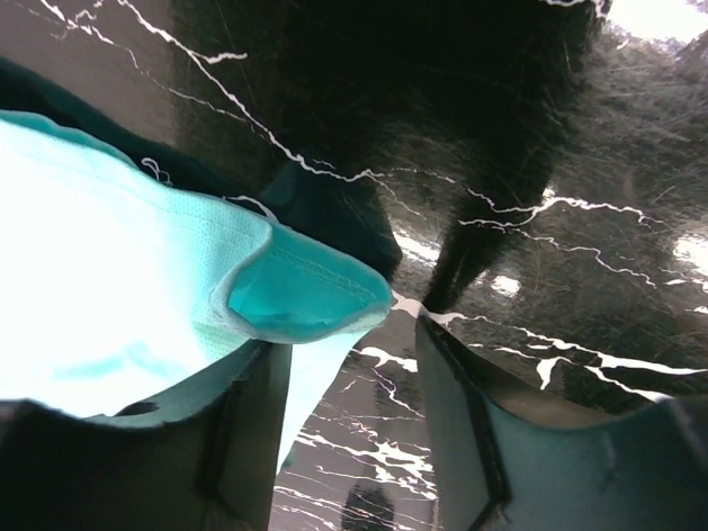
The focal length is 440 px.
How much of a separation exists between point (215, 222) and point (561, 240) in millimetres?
94

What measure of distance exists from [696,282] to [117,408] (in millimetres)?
259

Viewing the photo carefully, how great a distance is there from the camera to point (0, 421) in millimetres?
34

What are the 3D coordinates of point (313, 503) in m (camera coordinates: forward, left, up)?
(0.344, 0.032, -0.188)

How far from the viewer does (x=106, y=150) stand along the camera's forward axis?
0.392ft

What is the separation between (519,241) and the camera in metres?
0.115

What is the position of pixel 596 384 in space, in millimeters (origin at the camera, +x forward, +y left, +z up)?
(151, -84, -41)

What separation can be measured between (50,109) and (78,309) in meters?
0.088

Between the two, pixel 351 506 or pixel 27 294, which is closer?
pixel 27 294

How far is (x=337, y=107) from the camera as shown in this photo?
10.0cm

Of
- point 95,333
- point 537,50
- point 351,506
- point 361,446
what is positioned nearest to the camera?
point 537,50

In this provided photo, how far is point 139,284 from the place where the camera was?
155 millimetres

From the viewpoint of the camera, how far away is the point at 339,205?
0.394 ft

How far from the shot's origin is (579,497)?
0.048 m

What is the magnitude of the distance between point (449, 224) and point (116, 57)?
9.1 centimetres

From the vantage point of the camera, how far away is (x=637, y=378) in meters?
0.144

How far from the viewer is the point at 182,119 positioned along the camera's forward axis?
0.368ft

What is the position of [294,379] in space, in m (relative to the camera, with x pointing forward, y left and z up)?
(0.178, 0.024, -0.046)

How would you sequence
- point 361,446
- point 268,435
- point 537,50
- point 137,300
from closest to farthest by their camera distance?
point 537,50 → point 268,435 → point 137,300 → point 361,446

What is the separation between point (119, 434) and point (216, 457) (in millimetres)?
31

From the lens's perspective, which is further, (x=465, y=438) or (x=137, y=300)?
(x=137, y=300)

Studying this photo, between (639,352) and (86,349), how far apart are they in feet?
0.730

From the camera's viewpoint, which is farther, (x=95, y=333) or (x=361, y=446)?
(x=361, y=446)
